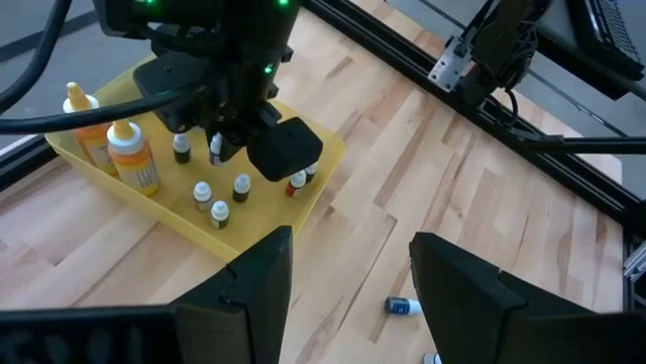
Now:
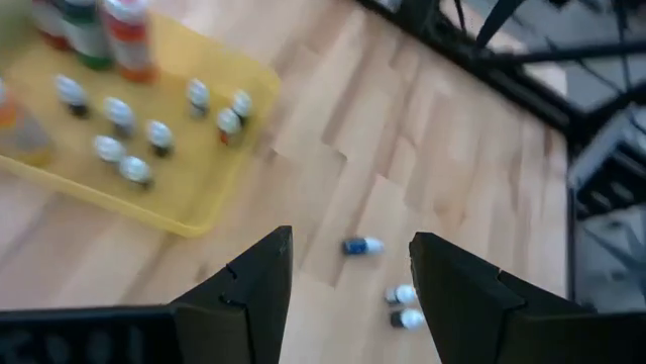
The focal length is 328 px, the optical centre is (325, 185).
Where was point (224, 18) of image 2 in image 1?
[303, 92]
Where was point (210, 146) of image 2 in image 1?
[279, 197]
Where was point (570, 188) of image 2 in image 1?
[627, 277]
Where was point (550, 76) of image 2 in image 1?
[604, 164]
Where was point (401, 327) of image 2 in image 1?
out of view
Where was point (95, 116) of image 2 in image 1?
[194, 165]
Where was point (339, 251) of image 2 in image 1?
[382, 308]
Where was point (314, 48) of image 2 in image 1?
[375, 121]
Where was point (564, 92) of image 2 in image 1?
[619, 181]
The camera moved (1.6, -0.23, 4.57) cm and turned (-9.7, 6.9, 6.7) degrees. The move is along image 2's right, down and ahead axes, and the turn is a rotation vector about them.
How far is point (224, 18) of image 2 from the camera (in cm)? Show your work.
Match in image 1: (303, 92)
Lens distortion: small
With the camera's turn undone = (303, 92) rotated by (9.7, -6.9, -6.7) degrees = (245, 32)
Shift in x = 245 - 224 = 21 px
Pixels from centre = 245 - 325 = -80 px
Depth = (focal length * move right - pixels from centre * move ahead) / shift = (328 * 1.6 - (-80) * 4.57) / 21 = (524.8 - (-365.6)) / 21 = 890.4 / 21 = 42.4 cm
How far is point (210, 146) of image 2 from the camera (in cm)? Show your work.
Match in image 1: (279, 197)
Lens distortion: small
With the camera's turn undone = (279, 197) rotated by (9.7, -6.9, -6.7) degrees = (236, 149)
Shift in x = 236 - 210 = 26 px
Pixels from centre = 236 - 325 = -89 px
Depth = (focal length * move right - pixels from centre * move ahead) / shift = (328 * 1.6 - (-89) * 4.57) / 26 = (524.8 - (-406.73)) / 26 = 931.53 / 26 = 35.8 cm
